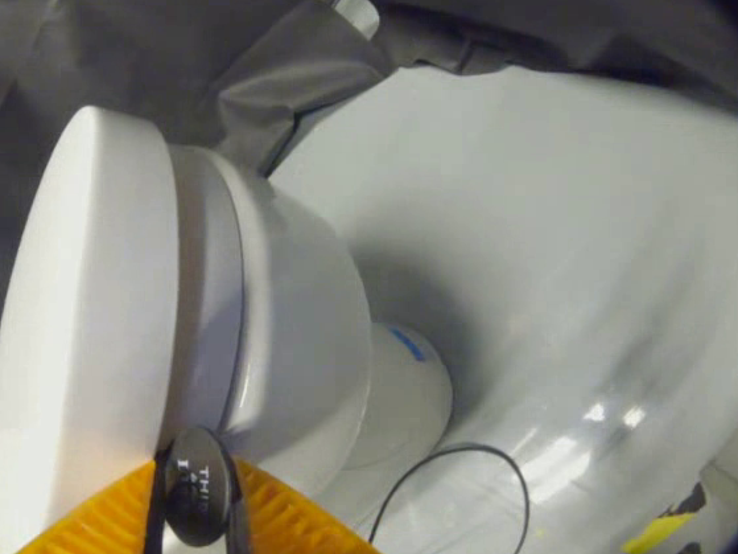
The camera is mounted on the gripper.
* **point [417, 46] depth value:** 26.3 inches
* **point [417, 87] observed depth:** 26.9 inches
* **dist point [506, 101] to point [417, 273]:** 12.4 inches
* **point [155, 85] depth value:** 28.6 inches
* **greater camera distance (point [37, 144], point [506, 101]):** point [37, 144]
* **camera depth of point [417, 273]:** 22.2 inches
